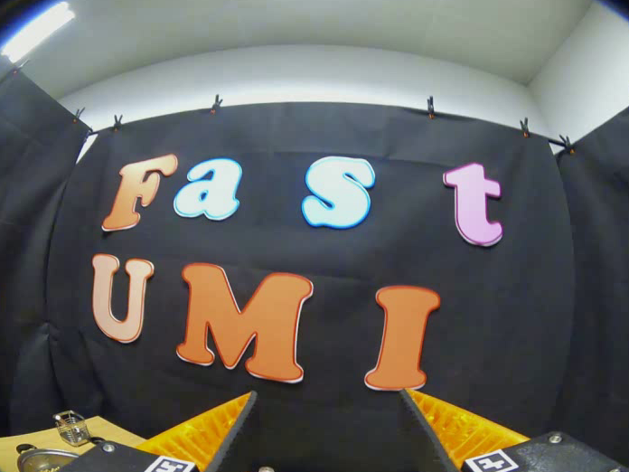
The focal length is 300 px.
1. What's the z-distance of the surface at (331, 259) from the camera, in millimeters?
740 millimeters.
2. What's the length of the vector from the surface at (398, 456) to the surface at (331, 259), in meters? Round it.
0.67 meters.
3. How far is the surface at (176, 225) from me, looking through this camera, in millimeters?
802 millimeters.
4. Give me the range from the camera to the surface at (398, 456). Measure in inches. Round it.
21 inches.
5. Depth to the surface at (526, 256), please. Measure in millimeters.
698 millimeters.
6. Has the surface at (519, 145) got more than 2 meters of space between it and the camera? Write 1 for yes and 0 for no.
0
